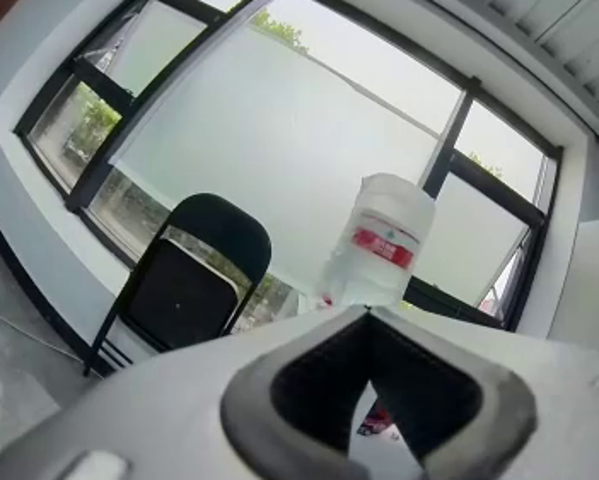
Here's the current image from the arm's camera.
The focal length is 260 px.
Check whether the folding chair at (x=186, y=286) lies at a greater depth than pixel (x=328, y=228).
No.
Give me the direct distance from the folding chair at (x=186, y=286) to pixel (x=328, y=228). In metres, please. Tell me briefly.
It's about 0.713 meters.
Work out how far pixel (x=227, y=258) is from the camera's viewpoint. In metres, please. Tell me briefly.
1.001 meters from the camera.
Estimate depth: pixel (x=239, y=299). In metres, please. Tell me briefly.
0.988 meters.
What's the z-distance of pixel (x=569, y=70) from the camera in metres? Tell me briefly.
Its depth is about 0.871 meters.
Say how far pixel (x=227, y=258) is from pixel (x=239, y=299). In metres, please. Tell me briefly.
About 0.155 meters, straight-line.
